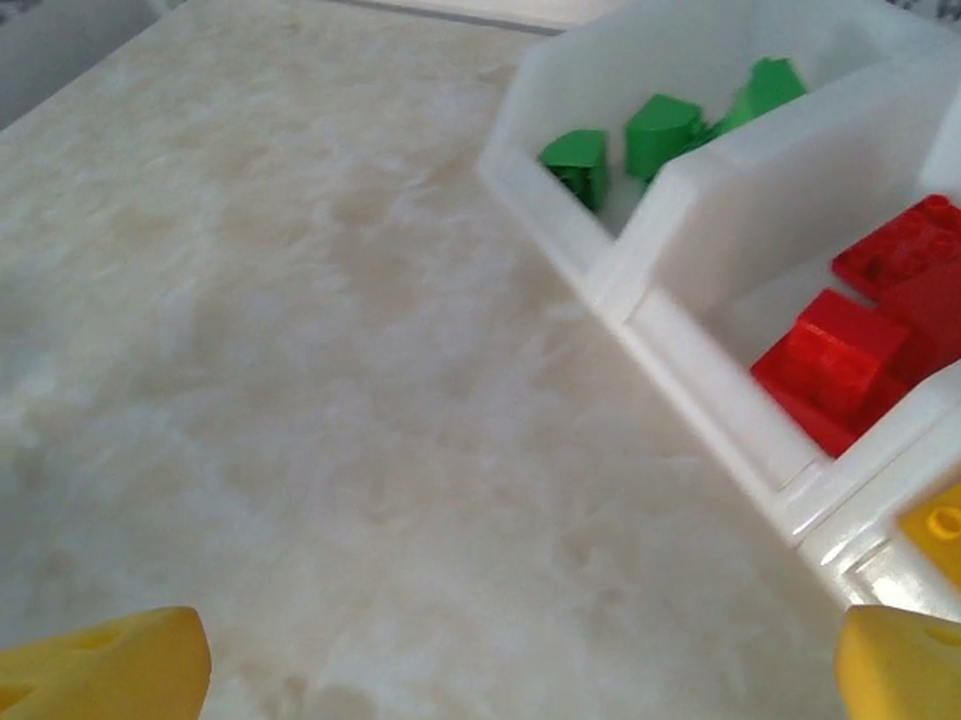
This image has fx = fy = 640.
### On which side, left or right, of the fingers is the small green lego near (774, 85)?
right

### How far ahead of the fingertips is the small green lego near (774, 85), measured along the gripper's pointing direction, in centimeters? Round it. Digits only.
23

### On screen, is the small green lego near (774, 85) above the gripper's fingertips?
yes

